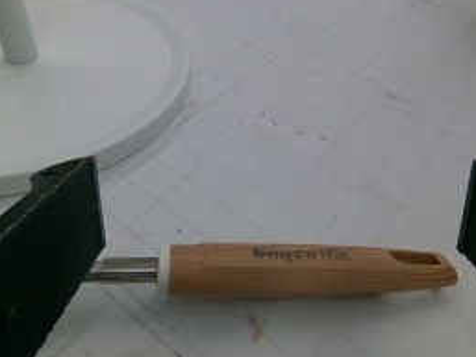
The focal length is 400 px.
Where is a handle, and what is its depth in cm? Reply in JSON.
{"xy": [306, 269], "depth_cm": 15.3}
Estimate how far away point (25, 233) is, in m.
0.067
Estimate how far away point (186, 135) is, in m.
0.229
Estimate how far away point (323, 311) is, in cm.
16.3
